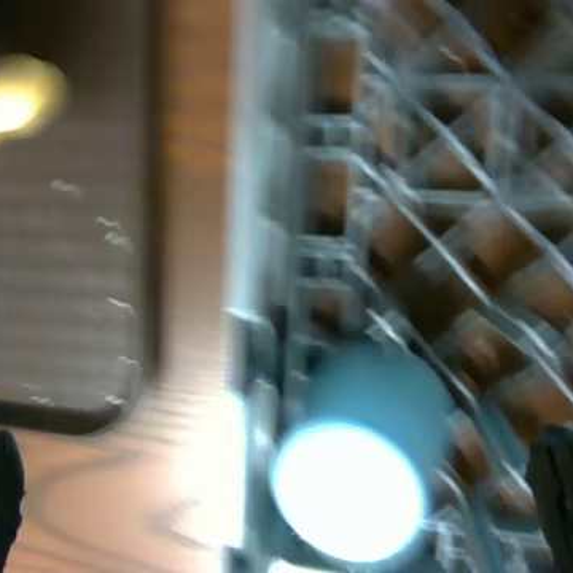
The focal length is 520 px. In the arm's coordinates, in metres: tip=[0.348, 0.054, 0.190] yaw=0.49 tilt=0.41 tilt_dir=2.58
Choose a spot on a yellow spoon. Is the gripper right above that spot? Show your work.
Yellow spoon: at (18, 93)
Going straight down, the gripper lands at: (341, 323)
Error right in the picture ≈ -0.190 m
Error up in the picture ≈ 0.130 m
Picture right, in the arm's axes = (cos(yaw), sin(yaw)) = (cos(0.49), sin(0.49)) = (0.882, 0.471)
Picture up, in the arm's axes = (-sin(yaw), cos(yaw)) = (-0.471, 0.882)
Move = error right × picture right + error up × picture up = -0.190 × (0.882, 0.471) + 0.130 × (-0.471, 0.882) = (-0.229, 0.025) m
Target = tip + move = (0.348, 0.054) + (-0.229, 0.025) = (0.119, 0.079) m
Distance to move = √((-0.229)² + 0.025²) = 0.230 m
Lined up (within 0.02 m)? 0.230 ≥ 0.02, so no
